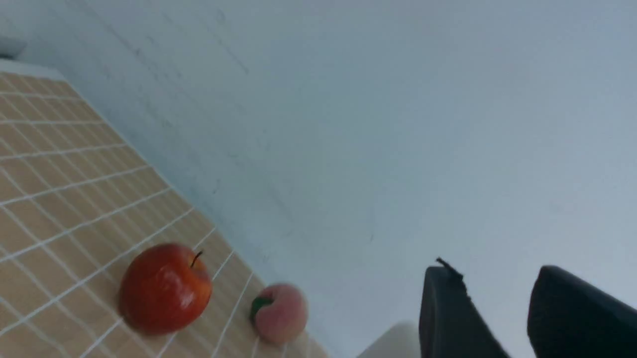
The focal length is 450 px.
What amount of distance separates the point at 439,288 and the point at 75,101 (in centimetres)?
69.6

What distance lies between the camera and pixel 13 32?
25.66 inches

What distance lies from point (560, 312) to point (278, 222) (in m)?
0.699

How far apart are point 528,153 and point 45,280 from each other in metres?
0.650

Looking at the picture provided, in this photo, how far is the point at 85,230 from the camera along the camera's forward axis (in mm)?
440

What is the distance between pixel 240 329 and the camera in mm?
562

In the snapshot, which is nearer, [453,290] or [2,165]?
[453,290]

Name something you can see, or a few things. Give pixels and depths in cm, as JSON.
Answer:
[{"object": "bread machine", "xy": [393, 340], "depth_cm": 53.9}]

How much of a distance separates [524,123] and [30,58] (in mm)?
743

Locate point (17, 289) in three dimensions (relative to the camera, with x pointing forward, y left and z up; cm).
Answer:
(32.2, 21.8, -7.5)

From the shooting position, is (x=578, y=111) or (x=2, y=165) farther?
(x=578, y=111)

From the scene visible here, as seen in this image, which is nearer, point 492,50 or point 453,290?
point 453,290

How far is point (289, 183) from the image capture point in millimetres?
775

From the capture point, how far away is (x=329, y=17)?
28.18 inches

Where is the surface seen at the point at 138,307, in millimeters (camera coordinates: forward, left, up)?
(386, 157, -105)

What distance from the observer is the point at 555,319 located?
4.01 inches

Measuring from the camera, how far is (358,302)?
0.805 m

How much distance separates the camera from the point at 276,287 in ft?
2.036
